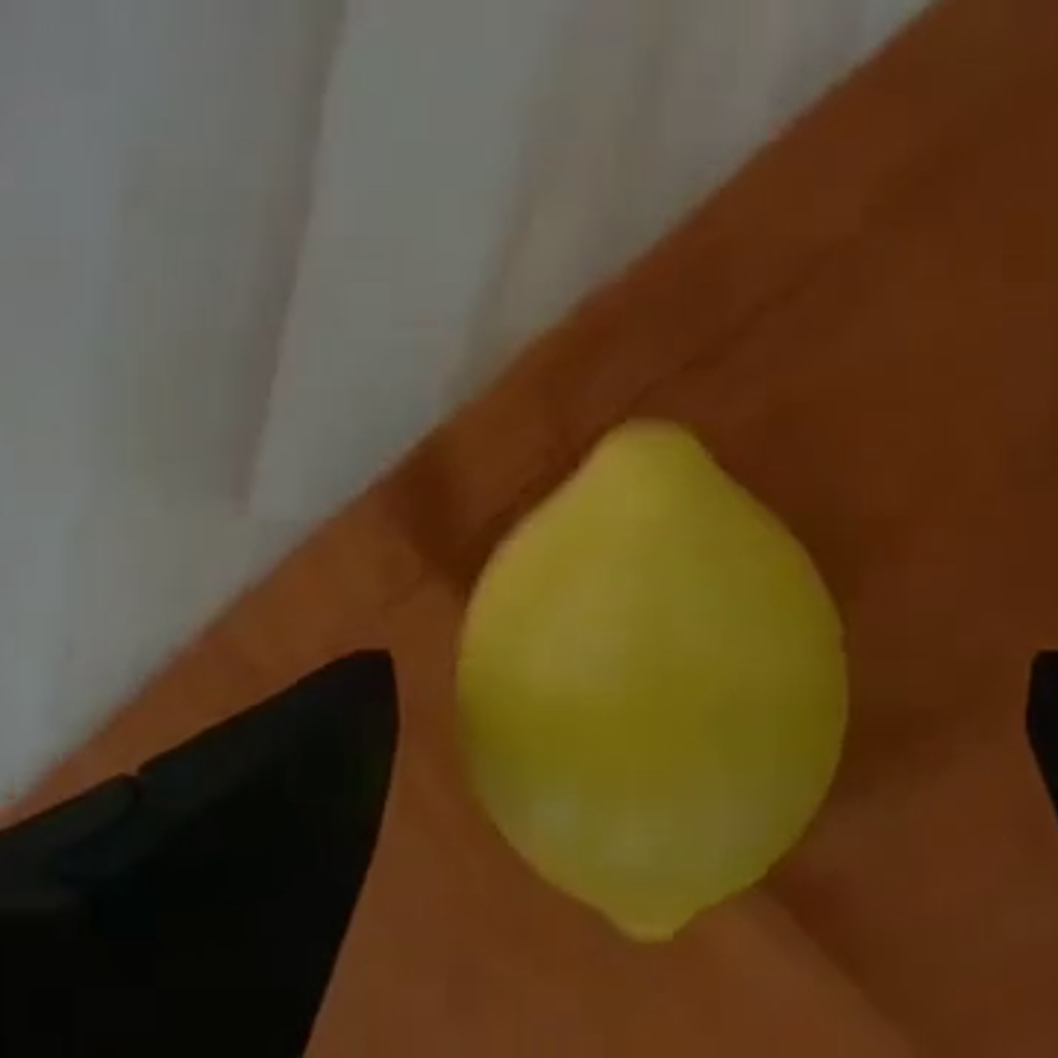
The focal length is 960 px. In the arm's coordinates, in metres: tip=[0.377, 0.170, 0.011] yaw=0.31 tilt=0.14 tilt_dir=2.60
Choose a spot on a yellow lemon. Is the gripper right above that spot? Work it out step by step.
Yellow lemon: pixel (650, 677)
Going straight down, the gripper lands at: (720, 704)
Gap right in the image ≈ -0.006 m
Gap up in the image ≈ 0.010 m
Image right, in the arm's axes = (cos(yaw), sin(yaw)) = (cos(0.31), sin(0.31)) = (0.952, 0.305)
Image up, in the arm's axes = (-sin(yaw), cos(yaw)) = (-0.305, 0.952)
Move = gap right × image right + gap up × image up = -0.006 × (0.952, 0.305) + 0.010 × (-0.305, 0.952) = (-0.009, 0.008) m
New position = tip + move = (0.377, 0.170) + (-0.009, 0.008) = (0.368, 0.178) m
Length of the move = √((-0.009)² + 0.008²) = 0.012 m
Lined up (within 0.02 m)? 0.012 < 0.02, so yes
